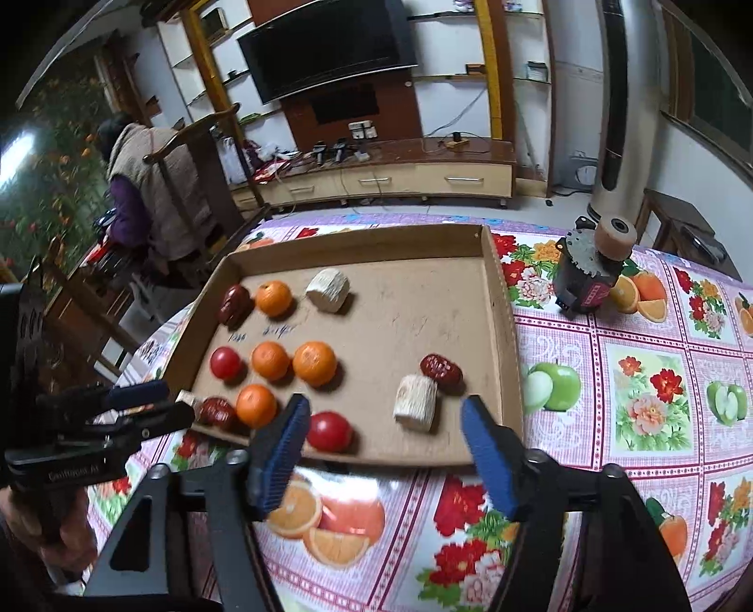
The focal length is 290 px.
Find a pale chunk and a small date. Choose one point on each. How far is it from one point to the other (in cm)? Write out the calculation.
Pale chunk: at (417, 401), depth ≈ 17.3 cm
Small date: at (441, 372), depth ≈ 19.0 cm
Gap across the image ≈ 2.4 cm
Depth gap = 19.0 − 17.3 = 1.7 cm
Straight-line distance = √(gap across the image² + depth gap²) = √(2.4² + 1.7²) = 2.9 cm
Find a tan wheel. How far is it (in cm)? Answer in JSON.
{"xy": [614, 240], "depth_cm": 15.1}
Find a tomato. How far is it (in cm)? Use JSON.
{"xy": [330, 431], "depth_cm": 17.2}
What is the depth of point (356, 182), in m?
1.753
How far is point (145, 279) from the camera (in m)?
1.277
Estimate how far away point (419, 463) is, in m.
0.158
